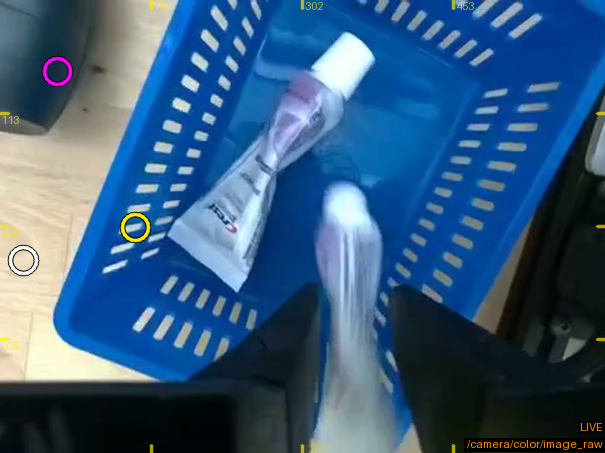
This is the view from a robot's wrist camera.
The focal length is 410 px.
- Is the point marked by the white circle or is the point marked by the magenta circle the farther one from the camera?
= point marked by the white circle
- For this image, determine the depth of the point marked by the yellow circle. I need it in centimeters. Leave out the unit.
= 13.5
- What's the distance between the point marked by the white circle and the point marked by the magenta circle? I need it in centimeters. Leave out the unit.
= 7.7
